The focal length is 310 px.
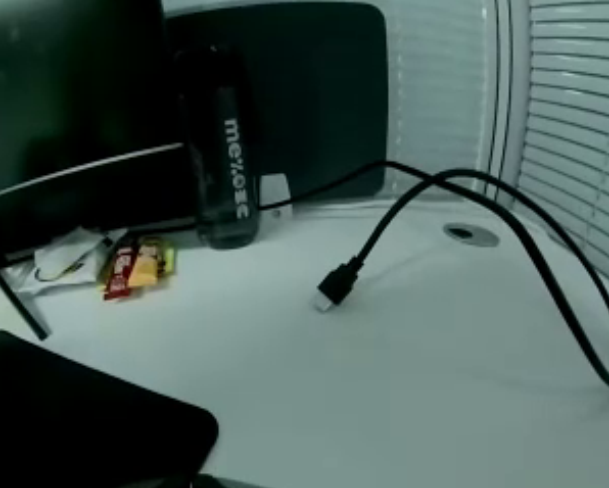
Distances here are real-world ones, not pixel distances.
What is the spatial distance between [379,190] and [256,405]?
0.365 m

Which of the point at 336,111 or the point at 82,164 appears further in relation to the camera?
the point at 336,111

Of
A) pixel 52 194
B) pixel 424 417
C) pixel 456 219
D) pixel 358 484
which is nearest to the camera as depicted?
pixel 358 484

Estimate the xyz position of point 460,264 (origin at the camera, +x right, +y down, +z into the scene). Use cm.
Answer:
(15.7, 1.5, 31.9)

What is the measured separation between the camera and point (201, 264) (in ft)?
0.970

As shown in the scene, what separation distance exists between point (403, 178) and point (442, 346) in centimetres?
34.1

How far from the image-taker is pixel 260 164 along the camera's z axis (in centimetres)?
38.8

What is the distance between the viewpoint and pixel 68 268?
25.2 centimetres

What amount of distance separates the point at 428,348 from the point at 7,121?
35.1 cm

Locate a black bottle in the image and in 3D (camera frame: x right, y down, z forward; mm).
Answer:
[231, 154], at (-65, -87, 296)

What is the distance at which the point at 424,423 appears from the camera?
6.09 inches

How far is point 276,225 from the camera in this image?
0.386 metres

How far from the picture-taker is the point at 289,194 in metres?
0.408

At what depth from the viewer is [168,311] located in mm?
226

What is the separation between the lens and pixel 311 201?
432 mm

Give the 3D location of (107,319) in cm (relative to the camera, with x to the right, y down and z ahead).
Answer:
(-15.8, 5.6, 21.0)

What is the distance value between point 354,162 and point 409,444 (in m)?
0.342

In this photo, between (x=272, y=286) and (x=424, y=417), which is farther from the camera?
(x=272, y=286)
